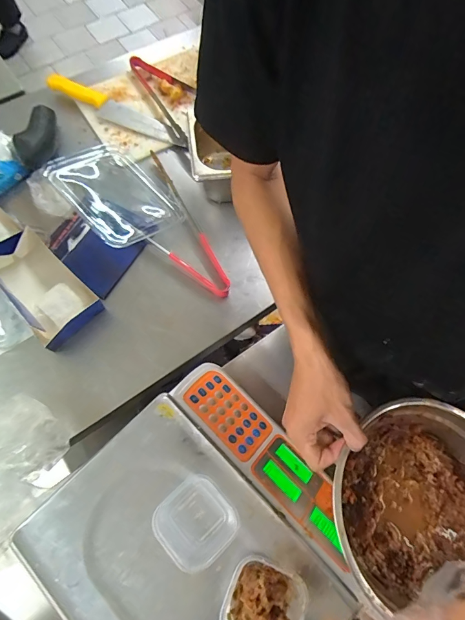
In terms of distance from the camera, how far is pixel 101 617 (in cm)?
38.7

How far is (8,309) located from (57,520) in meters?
0.36

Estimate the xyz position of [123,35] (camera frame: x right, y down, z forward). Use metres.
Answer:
(-0.638, -1.601, 2.147)

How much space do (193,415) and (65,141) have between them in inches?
24.34

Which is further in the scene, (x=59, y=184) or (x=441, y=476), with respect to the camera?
(x=59, y=184)

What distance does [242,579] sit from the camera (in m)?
0.39

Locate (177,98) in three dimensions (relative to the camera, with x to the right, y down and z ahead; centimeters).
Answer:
(-11.8, -45.8, 79.8)

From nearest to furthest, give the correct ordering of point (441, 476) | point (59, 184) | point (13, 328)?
point (441, 476)
point (13, 328)
point (59, 184)

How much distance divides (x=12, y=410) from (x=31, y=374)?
102 mm

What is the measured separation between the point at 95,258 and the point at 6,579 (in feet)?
1.69

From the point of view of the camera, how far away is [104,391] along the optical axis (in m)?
0.59

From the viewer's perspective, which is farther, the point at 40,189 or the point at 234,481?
the point at 40,189

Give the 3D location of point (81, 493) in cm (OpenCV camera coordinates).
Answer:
(-17.6, 21.4, 42.8)

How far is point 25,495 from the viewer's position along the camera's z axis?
1.579ft

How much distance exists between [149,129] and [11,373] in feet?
1.80

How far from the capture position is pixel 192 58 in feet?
2.83

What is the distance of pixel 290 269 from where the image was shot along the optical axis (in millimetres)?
428

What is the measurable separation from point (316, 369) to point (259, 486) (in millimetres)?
175

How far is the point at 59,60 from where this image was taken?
201.6cm

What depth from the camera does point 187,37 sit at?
88.5 cm

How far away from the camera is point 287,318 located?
0.42 meters

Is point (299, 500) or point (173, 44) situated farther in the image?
point (173, 44)

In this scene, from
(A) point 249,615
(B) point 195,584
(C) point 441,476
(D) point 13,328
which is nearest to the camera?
(A) point 249,615
